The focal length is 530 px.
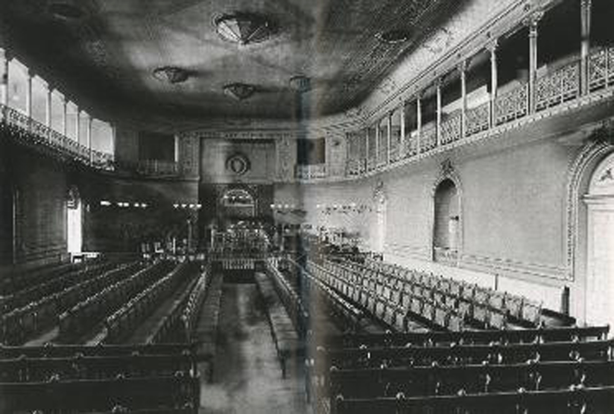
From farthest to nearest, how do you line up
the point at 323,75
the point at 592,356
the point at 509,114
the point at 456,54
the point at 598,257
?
the point at 323,75 → the point at 456,54 → the point at 509,114 → the point at 598,257 → the point at 592,356

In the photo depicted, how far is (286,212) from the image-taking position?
88.3 ft

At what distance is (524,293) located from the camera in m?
10.9

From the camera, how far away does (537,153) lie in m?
10.6

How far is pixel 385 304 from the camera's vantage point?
8336 millimetres

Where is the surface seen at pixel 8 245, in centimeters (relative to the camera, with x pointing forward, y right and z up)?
(1364, -774, -100)

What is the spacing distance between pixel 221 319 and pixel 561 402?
842cm

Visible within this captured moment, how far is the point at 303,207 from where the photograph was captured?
2664 cm

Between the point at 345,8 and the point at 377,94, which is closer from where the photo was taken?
the point at 345,8

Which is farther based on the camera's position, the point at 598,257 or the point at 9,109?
the point at 9,109

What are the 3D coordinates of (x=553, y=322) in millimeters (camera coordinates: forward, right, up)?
(9398, 4417, -2071)

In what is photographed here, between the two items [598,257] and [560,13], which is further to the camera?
[560,13]

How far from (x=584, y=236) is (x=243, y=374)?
253 inches

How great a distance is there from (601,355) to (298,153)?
21.8m

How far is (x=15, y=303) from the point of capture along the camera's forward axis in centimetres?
912

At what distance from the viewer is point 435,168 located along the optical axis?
15.6 metres

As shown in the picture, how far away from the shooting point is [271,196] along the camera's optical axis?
89.7 feet

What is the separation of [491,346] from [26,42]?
48.1 ft

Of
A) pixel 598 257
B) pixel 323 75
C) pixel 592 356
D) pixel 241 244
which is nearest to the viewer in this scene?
pixel 592 356

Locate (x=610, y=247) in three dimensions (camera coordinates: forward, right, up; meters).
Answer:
(8.99, 5.20, -0.69)

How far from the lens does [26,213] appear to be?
48.8 feet

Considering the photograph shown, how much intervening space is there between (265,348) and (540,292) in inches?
216

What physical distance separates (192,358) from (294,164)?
21.6 metres
